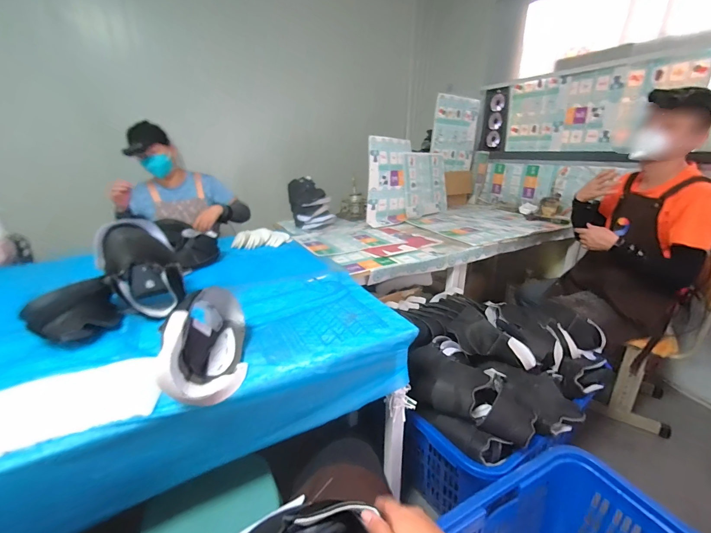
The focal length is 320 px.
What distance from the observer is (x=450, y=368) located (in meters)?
0.959

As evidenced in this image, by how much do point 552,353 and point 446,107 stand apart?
1.808 m

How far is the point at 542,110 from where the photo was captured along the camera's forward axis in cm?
206.8

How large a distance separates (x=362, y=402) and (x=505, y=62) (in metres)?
2.536

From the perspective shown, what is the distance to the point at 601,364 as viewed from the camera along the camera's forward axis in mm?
1069

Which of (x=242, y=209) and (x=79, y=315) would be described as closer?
(x=79, y=315)

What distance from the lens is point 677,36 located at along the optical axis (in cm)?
149.9

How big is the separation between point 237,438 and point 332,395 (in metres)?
0.211

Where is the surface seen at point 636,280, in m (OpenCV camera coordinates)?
(1.145, 0.058, 1.296)

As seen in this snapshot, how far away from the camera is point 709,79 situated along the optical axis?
4.779 ft

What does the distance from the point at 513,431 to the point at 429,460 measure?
0.318 m

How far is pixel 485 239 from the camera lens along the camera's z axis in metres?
1.550

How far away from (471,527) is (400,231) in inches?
51.40

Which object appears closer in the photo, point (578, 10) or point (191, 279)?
point (191, 279)

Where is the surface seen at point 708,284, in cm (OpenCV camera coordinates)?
(133.9, 7.0, 120.5)

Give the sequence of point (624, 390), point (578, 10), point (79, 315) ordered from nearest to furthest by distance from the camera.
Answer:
point (79, 315), point (624, 390), point (578, 10)

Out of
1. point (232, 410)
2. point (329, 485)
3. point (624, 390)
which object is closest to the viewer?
point (329, 485)

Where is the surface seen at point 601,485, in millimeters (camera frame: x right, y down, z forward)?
(635, 566, 822)

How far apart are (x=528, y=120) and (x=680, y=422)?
1.881m

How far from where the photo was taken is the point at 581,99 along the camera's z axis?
6.172ft

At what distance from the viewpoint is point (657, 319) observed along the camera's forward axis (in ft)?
4.129

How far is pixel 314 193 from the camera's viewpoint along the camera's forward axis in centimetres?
187.0

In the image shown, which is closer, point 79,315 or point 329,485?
point 329,485
